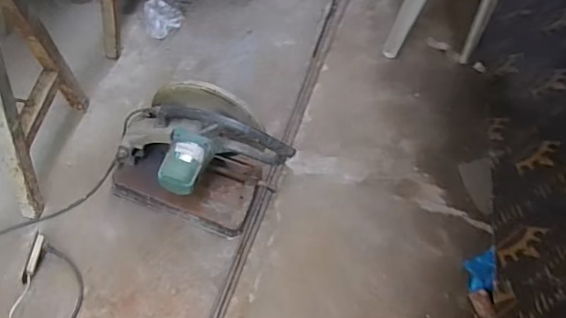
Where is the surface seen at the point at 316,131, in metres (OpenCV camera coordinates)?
(0.108, -0.098, 1.797)

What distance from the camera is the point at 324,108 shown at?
184.7 cm

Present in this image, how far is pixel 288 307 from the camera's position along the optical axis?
4.593ft

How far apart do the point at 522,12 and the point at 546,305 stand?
4.159ft

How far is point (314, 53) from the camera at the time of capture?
78.79 inches

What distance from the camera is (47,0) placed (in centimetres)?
189.7

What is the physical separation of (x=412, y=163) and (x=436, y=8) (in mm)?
916

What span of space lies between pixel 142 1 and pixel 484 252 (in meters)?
1.551

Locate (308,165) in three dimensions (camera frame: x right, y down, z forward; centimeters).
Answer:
(7.4, 2.2, 169.3)

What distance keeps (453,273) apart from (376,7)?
45.71 inches

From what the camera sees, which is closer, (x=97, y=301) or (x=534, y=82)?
(x=97, y=301)

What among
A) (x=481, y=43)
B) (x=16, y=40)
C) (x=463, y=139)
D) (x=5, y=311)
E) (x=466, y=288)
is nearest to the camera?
(x=5, y=311)

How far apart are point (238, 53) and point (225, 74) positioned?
125 millimetres

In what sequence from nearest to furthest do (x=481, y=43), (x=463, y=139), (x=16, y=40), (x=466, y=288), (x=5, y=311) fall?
(x=5, y=311) < (x=16, y=40) < (x=466, y=288) < (x=463, y=139) < (x=481, y=43)

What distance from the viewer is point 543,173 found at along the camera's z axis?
5.328 ft

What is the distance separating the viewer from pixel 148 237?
1455mm

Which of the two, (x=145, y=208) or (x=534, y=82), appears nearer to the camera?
(x=145, y=208)

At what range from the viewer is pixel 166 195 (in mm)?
1469

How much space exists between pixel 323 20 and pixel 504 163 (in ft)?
3.013

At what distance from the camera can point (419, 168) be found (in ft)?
5.765

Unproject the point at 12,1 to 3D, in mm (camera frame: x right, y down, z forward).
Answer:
(-643, -377, 1081)

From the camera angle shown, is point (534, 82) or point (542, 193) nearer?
point (542, 193)

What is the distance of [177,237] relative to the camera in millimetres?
1476
